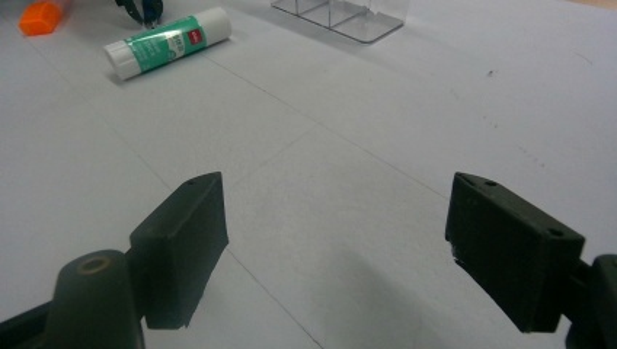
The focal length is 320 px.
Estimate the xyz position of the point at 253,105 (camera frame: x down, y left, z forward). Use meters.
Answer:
(-0.046, 0.036, 0.214)

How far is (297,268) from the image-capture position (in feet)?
0.455

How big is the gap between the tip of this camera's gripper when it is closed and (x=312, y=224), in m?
0.045

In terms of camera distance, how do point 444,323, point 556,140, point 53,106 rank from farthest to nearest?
point 53,106, point 556,140, point 444,323

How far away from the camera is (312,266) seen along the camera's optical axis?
139mm

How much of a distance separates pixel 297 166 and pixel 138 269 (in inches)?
4.68

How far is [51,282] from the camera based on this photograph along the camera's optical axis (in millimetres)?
137

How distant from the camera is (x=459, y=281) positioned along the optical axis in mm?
133

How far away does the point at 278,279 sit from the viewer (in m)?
0.136

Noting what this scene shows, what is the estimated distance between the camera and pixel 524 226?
68 millimetres

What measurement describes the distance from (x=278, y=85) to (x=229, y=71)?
1.72 inches

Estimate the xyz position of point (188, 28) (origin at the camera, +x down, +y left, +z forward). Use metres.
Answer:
(-0.114, 0.093, 0.246)

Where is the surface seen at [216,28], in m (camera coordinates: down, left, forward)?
(-0.119, 0.075, 0.257)

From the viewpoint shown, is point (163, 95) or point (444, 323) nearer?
point (444, 323)

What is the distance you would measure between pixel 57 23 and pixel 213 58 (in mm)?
184

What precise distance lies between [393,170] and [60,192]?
0.181m

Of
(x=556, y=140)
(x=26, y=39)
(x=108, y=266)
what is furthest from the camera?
(x=26, y=39)

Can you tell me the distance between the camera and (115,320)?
0.159ft

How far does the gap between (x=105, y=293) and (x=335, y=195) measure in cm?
12.1

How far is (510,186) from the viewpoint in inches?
6.49

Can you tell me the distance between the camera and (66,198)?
167 millimetres

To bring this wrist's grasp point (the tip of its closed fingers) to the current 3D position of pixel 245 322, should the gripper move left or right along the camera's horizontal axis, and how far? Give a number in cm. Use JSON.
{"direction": "left", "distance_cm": 3.4}

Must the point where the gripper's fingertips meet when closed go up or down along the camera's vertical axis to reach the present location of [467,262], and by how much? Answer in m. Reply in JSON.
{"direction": "down", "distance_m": 0.018}

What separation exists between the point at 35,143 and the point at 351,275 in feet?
0.684

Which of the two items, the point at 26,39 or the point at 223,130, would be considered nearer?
the point at 223,130

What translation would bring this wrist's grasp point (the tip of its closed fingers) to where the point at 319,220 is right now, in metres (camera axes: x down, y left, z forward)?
(0.016, 0.003, 0.042)

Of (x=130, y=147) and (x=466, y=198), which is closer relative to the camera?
(x=466, y=198)
